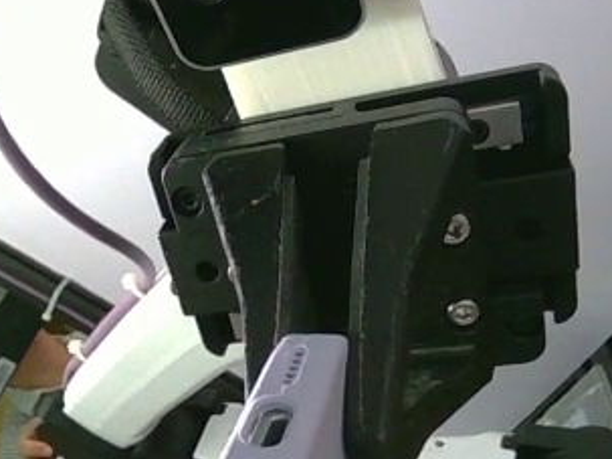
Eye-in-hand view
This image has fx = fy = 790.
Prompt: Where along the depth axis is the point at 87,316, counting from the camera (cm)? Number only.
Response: 75.4

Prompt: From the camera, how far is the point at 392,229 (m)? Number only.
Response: 0.154

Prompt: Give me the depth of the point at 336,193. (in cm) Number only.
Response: 17.7

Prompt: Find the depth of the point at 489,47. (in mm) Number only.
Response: 644

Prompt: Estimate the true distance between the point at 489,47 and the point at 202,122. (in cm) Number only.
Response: 41.7

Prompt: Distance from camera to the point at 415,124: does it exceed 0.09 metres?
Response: yep

